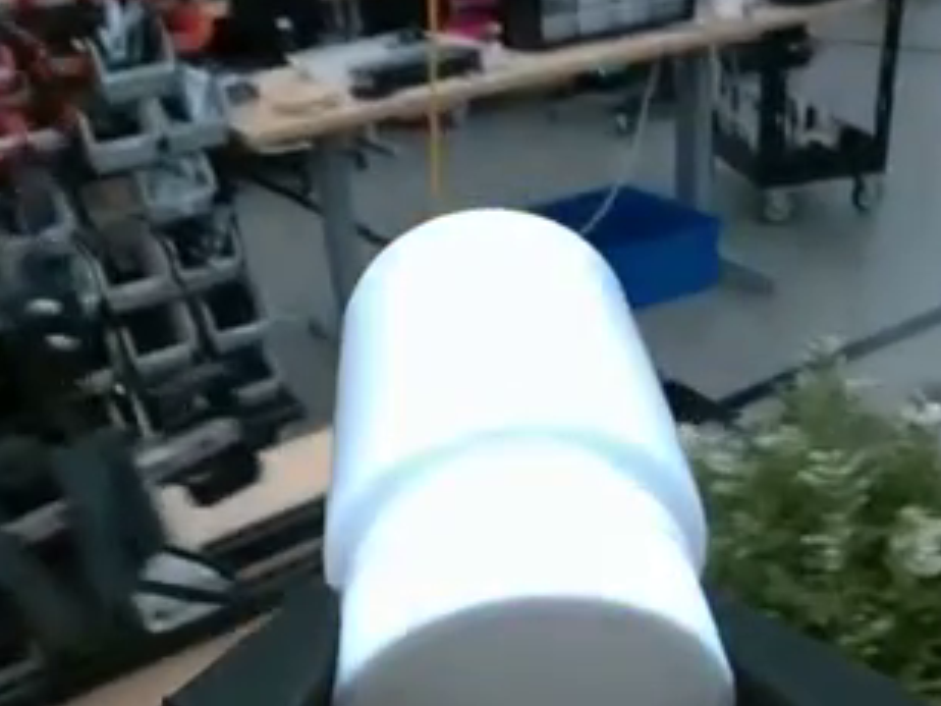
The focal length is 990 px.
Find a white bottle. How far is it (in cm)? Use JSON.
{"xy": [533, 704], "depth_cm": 7.8}
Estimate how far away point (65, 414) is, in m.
0.369
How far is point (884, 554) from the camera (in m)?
0.313
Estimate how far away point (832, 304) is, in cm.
288.9
